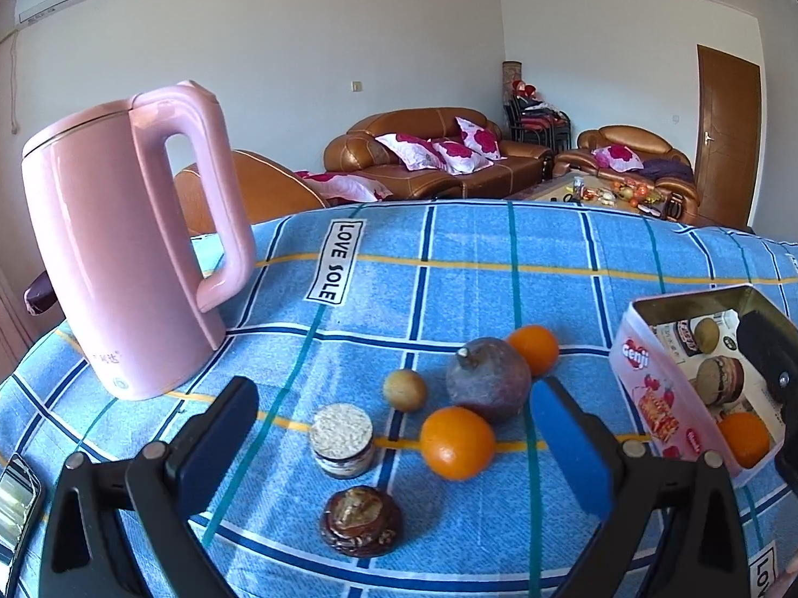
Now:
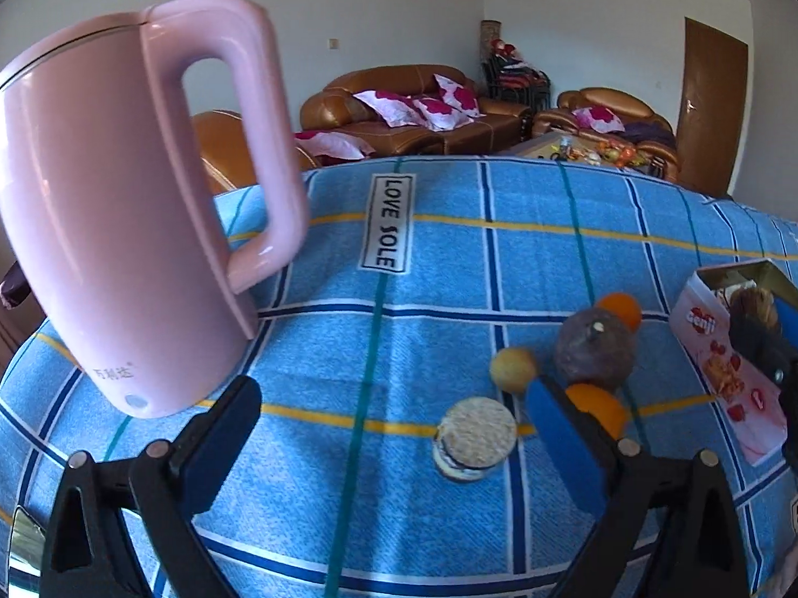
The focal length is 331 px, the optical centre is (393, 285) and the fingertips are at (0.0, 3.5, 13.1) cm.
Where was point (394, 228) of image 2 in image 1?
[340, 266]
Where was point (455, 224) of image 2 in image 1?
[392, 263]
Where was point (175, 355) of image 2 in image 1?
[151, 351]
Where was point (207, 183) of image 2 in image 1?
[186, 226]
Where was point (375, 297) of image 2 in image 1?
[311, 323]
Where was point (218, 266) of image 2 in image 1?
[188, 290]
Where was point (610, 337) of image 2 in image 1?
[488, 365]
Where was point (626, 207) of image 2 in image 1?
[576, 242]
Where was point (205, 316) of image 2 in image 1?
[176, 326]
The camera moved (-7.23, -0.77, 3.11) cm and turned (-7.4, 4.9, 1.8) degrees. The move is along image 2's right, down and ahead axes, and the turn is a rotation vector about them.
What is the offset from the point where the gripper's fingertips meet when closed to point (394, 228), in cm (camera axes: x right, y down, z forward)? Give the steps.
Same point in image 1: (340, 266)
Lens distortion: small
Without the rotation = (340, 266) rotated by (7.4, -4.9, -1.8) degrees = (308, 224)
Disparity in x = 308 − 394 = -86 px
Pixels from centre = 308 − 393 = -85 px
Depth = (focal length × move right − pixels from centre × move ahead) ÷ disparity = (331 × (-7.23) − (-85) × 3.11) ÷ (-86) = (-2393.13 − (-264.35)) ÷ (-86) = -2128.78 ÷ (-86) = 24.8 cm
Right of the camera = (x − centre x) × depth ÷ focal length = (394 − 393) × 24.8 ÷ 331 = 0.1 cm
Down from the camera = (y − centre y) × depth ÷ focal length = (228 − 285) × 24.8 ÷ 331 = -4.3 cm
From the fingertips = (right, down, depth) − fingertips = (0.1, -4.3, 24.8) − (0.0, 3.5, 13.1) = (0.1, -7.8, 11.7) cm
Would closing now pinch that exact spot? no
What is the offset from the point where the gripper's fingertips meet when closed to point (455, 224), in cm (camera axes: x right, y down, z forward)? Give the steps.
Same point in image 1: (392, 263)
Lens distortion: small
Without the rotation = (392, 263) rotated by (7.4, -4.9, -1.8) degrees = (362, 220)
Disparity in x = 362 − 455 = -93 px
Pixels from centre = 362 − 393 = -31 px
Depth = (focal length × move right − pixels from centre × move ahead) ÷ disparity = (331 × (-7.23) − (-31) × 3.11) ÷ (-93) = (-2393.13 − (-96.41)) ÷ (-93) = -2296.72 ÷ (-93) = 24.7 cm
Right of the camera = (x − centre x) × depth ÷ focal length = (455 − 393) × 24.7 ÷ 331 = 4.6 cm
Down from the camera = (y − centre y) × depth ÷ focal length = (224 − 285) × 24.7 ÷ 331 = -4.6 cm
From the fingertips = (right, down, depth) − fingertips = (4.6, -4.6, 24.7) − (0.0, 3.5, 13.1) = (4.6, -8.1, 11.6) cm
Would closing now pinch that exact spot? no
